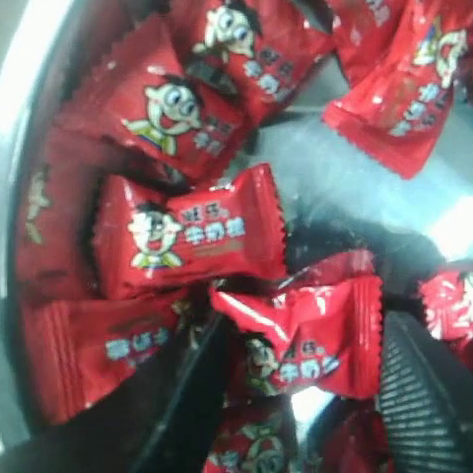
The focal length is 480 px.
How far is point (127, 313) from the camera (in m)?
0.105
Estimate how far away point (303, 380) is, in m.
0.107
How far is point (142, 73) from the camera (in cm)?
9.6
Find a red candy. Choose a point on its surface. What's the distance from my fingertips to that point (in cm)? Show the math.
Where the fingertips would meet: pixel (306, 347), depth ≈ 12.0 cm
Red candy: pixel (155, 241), depth ≈ 10.6 cm
Forward = object depth - fingertip depth = 10.6 - 12.0 = -1.4 cm
Right of the fingertips ≈ -3.3 cm
Down from the fingertips ≈ -2.7 cm
Total distance = √(forward² + right² + down²) = √((-1.4)² + (-3.3)² + (-2.7)²) = 4.5 cm
